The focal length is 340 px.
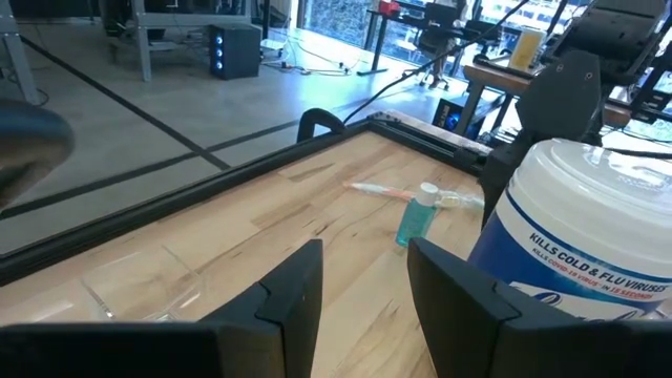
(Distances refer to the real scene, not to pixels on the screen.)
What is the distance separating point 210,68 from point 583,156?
12.811 ft

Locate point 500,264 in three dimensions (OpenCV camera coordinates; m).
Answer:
(0.109, 0.048, 0.227)

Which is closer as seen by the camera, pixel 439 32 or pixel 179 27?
pixel 179 27

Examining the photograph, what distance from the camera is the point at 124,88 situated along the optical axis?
9.418 ft

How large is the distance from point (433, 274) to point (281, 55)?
4.807 meters

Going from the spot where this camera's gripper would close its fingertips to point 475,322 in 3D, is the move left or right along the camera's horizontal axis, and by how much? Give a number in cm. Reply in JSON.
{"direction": "right", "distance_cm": 1.7}

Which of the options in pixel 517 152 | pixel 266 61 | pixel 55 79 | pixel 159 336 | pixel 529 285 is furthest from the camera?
pixel 266 61

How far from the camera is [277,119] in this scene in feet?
9.358

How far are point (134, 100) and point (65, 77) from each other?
28.59 inches

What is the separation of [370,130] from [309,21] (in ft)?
16.966

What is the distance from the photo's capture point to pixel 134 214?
38.4 cm

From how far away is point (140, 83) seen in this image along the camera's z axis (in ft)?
9.887

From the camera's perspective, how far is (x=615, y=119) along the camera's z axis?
143.6 cm

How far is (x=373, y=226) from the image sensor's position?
473mm

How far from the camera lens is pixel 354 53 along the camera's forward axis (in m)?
4.852

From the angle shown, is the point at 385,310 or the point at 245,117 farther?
the point at 245,117

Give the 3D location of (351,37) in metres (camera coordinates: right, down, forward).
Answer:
(0.192, -2.265, 4.950)

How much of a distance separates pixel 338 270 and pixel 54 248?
0.287 metres

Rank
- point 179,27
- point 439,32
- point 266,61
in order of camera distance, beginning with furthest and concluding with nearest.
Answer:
point 266,61
point 439,32
point 179,27

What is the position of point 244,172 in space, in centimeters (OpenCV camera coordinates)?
(-14.0, -2.9, 50.5)

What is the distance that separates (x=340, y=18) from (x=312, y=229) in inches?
203.36

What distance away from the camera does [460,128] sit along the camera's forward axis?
6.206 ft

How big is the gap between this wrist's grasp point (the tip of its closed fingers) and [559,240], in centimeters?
14.1

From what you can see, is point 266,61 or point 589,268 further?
point 266,61

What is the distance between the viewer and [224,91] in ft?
10.465

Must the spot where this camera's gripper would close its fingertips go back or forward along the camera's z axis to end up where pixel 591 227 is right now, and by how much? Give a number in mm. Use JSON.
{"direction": "forward", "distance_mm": 69}

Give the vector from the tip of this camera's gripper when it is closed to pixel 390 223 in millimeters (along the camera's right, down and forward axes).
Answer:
(64, 25, 375)
